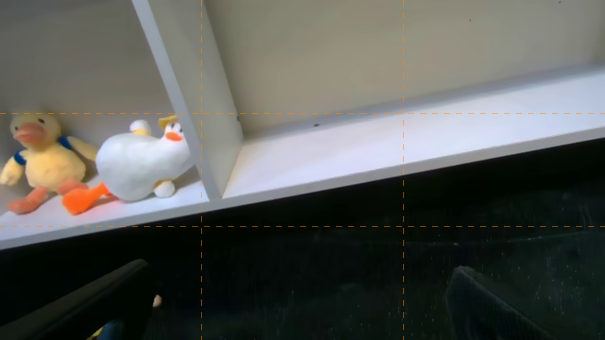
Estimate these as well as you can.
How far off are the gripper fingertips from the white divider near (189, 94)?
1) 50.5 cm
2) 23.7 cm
2

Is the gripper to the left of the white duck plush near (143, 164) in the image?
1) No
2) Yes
1

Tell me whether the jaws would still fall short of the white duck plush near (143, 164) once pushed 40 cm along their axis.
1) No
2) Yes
1

